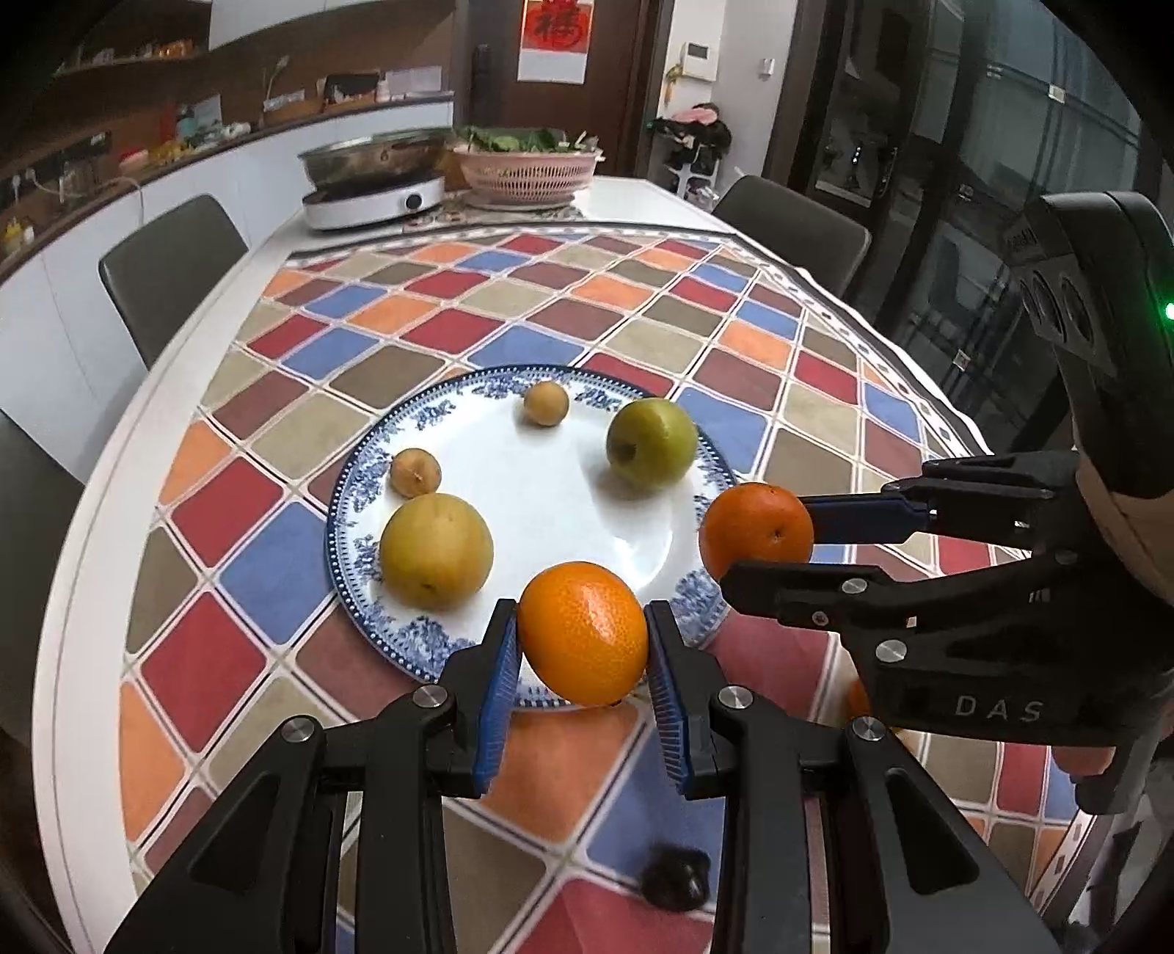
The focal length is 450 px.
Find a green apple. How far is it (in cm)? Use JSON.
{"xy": [651, 442], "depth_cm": 22.2}
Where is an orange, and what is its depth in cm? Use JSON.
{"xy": [584, 632], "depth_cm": 10.2}
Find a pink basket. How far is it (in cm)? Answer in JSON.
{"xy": [525, 173], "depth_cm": 54.2}
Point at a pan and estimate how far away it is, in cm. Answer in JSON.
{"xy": [377, 158], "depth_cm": 47.0}
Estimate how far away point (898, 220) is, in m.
1.031
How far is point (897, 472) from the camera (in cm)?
29.8
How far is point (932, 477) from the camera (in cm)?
13.5
